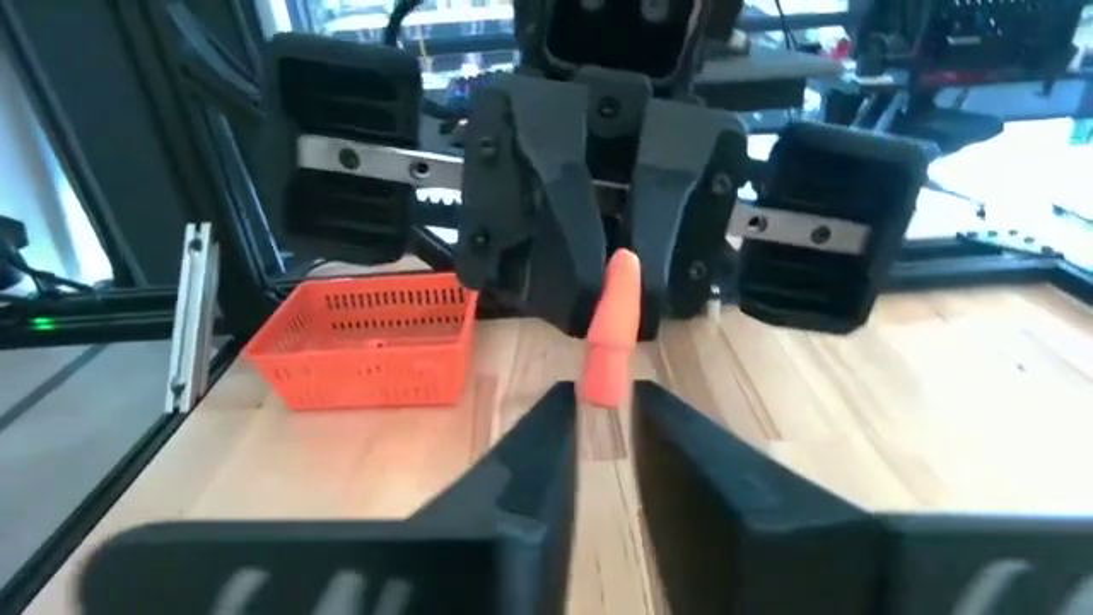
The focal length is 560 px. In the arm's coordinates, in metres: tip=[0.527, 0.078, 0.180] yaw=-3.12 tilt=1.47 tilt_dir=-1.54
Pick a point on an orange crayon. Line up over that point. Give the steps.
Orange crayon: pixel (610, 333)
Spot straight below the gripper: (611, 402)
Gap right in the picture ≈ 0.001 m
Gap up in the picture ≈ 0.010 m
Picture right, in the arm's axes = (cos(yaw), sin(yaw)) = (cos(-3.12), sin(-3.12)) = (-1.000, -0.022)
Picture up, in the arm's axes = (-sin(yaw), cos(yaw)) = (0.022, -1.000)
Move = gap right * picture right + gap up * picture up = 0.001 * (-1.000, -0.022) + 0.010 * (0.022, -1.000) = (-0.001, -0.010) m
Goal = tip + move = (0.527, 0.078) + (-0.001, -0.010) = (0.526, 0.068) m
Distance to move = sqrt((-0.001)^2 + (-0.010)^2) = 0.010 m
Already lined up (within 0.02 m)? 0.010 < 0.02, so yes
